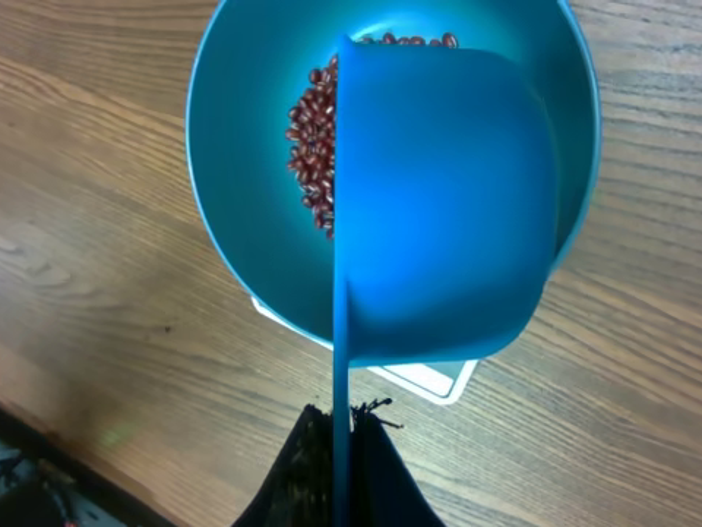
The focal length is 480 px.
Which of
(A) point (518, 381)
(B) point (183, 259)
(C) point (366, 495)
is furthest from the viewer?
(B) point (183, 259)

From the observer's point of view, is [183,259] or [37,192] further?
[37,192]

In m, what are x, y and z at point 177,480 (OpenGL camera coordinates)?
(-0.160, -0.200, -0.435)

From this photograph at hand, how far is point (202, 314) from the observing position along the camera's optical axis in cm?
37.0

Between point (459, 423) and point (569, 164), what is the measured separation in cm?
19.9

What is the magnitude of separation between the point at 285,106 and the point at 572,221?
156mm

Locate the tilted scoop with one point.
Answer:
[443,205]

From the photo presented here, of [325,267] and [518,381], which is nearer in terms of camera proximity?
[325,267]

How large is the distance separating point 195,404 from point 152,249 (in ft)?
0.44

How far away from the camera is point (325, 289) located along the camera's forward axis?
0.779 ft

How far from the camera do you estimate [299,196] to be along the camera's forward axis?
10.18 inches

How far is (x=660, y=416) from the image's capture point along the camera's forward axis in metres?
0.26

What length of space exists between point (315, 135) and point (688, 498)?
29.1cm

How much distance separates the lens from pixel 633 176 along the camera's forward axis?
0.24 meters

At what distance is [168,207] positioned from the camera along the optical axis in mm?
356

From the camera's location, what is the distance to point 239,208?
232 millimetres

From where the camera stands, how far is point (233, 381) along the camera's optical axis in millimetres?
376

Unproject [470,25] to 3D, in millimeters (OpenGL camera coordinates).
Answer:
(53, 106, -210)
